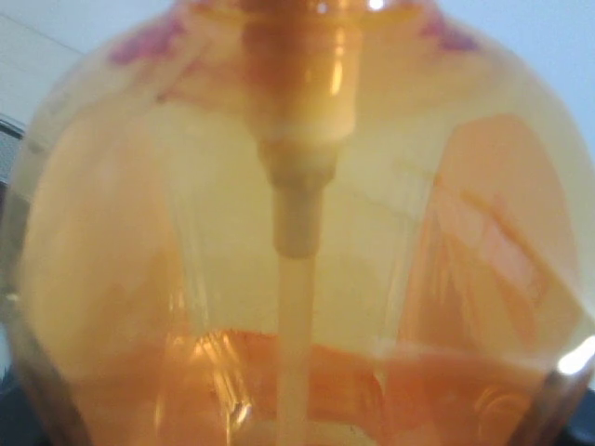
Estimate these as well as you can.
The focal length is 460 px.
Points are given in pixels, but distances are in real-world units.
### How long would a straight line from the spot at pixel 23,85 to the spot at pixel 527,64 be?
The distance is about 36.9cm.

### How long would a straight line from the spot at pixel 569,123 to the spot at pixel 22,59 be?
The distance is about 42.8cm.

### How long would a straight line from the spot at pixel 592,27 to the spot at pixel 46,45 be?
The distance is about 41.7cm.

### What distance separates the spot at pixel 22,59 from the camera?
Around 36.4cm.

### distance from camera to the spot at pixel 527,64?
I'd estimate 33.6cm.

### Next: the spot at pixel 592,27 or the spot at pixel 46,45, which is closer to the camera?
the spot at pixel 592,27

